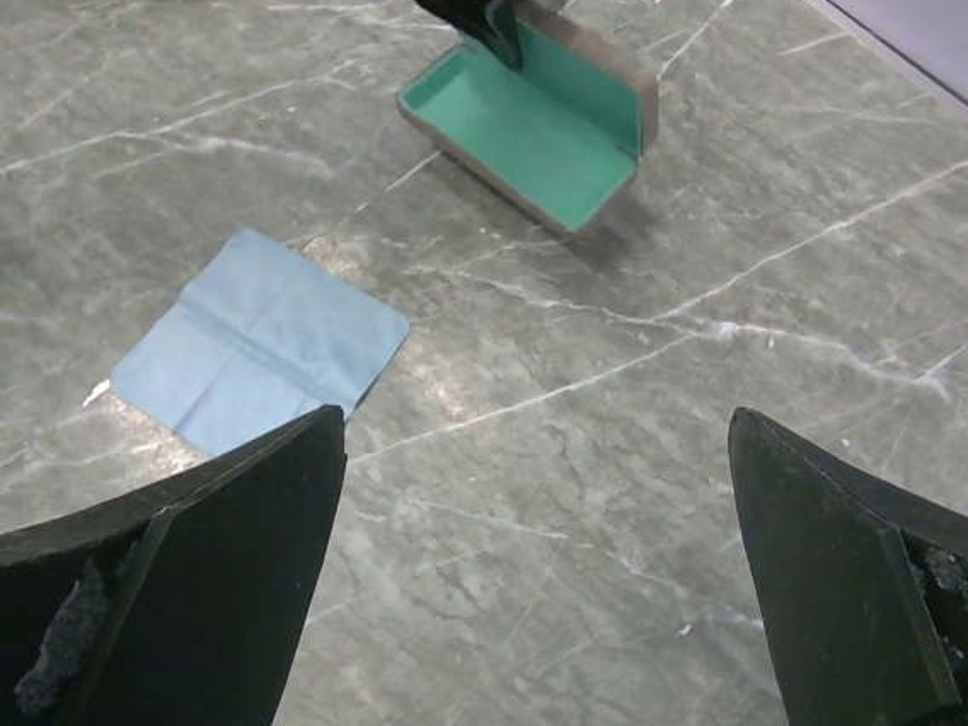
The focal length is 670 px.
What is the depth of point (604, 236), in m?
0.463
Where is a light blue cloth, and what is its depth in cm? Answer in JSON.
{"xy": [266, 339], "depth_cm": 42.3}
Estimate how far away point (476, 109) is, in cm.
45.0
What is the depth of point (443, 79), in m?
0.454
